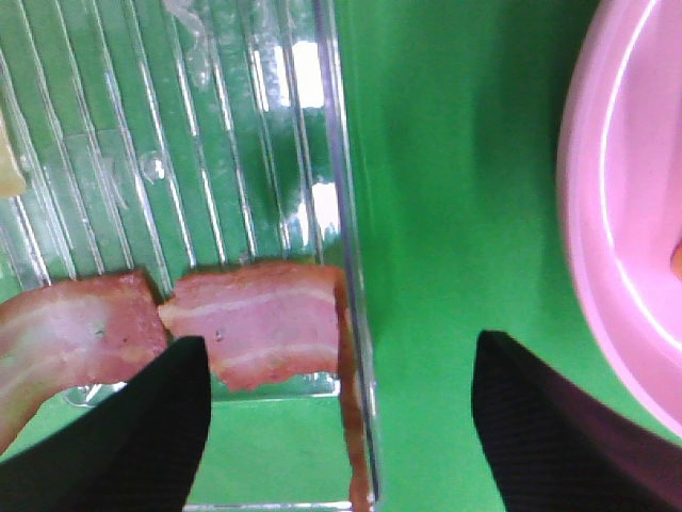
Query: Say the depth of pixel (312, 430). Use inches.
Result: 8.2 inches
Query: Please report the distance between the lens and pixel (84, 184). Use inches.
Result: 6.8 inches
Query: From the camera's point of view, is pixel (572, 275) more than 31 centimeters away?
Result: No
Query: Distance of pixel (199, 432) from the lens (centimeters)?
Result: 11.2 centimeters
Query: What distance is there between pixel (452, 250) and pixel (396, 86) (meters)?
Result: 0.056 meters
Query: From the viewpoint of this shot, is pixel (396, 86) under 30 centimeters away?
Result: Yes
